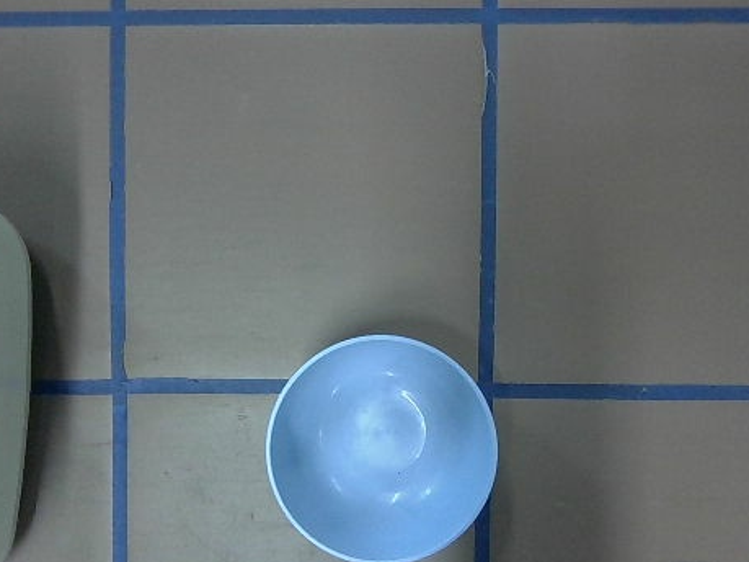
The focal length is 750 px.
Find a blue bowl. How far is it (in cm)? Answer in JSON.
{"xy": [381, 430], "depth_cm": 49.3}
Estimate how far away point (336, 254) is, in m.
0.493
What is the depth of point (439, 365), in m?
0.469
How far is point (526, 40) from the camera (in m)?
0.480
